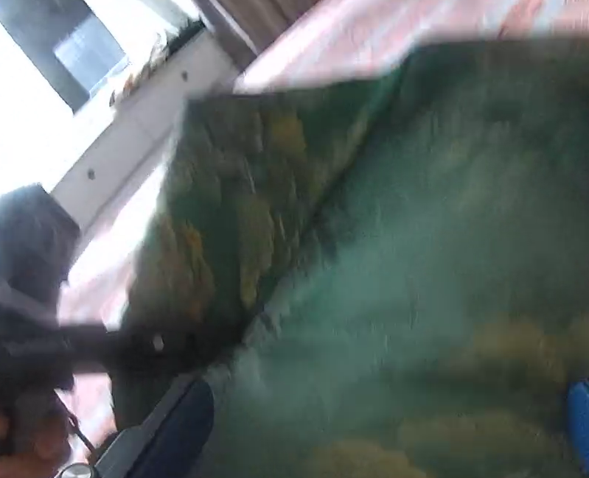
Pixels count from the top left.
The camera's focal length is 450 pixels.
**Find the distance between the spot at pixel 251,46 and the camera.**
2.17 metres.

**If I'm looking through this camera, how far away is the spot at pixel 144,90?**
Maybe 2.01 metres.

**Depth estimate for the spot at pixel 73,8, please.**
I'd estimate 2.28 metres.

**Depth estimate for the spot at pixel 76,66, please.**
Roughly 2.39 metres.

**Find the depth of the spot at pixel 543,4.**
It's 0.47 metres away.

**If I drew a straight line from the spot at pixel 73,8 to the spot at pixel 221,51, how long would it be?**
1.11 metres or so.

